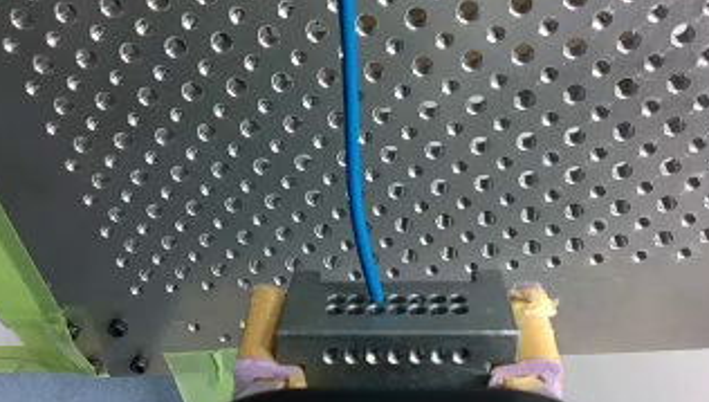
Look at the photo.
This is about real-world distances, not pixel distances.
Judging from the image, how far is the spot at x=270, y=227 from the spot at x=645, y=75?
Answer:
Around 18.3 centimetres, point to point.
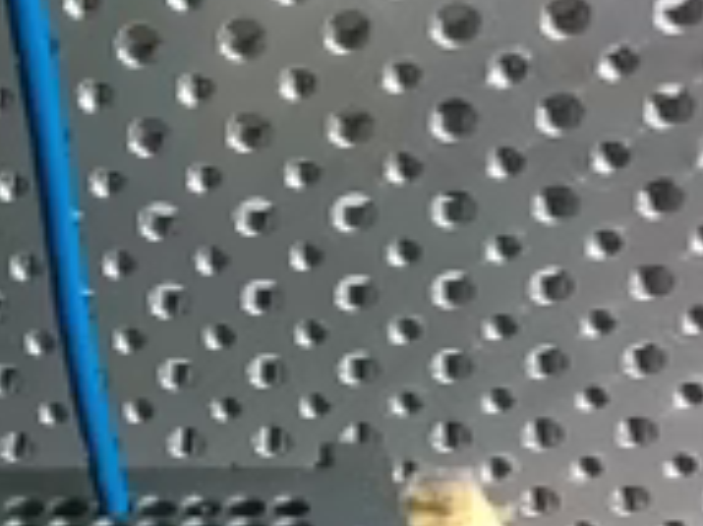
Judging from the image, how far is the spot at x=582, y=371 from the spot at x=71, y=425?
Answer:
Around 11.5 centimetres, point to point.
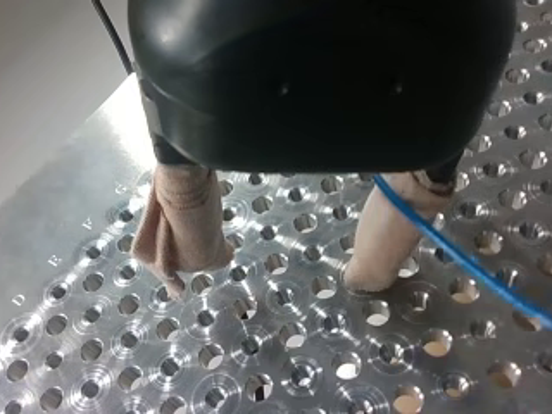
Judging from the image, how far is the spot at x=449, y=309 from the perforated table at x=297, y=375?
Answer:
Around 5.2 centimetres, point to point.
